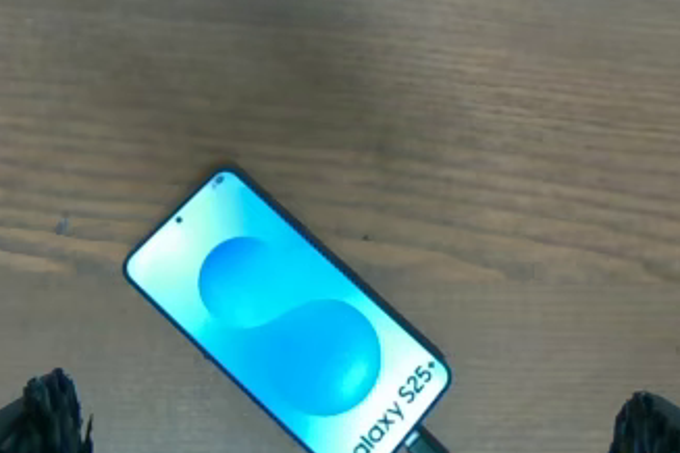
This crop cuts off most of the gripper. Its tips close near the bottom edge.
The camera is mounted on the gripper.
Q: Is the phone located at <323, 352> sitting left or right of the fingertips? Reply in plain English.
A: Easy: left.
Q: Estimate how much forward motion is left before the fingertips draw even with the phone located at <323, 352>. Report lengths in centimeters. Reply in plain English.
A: Approx. 18.7 cm.
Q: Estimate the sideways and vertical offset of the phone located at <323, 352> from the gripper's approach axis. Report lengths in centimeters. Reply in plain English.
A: Move the gripper 1.2 cm to the left and 13.9 cm down.
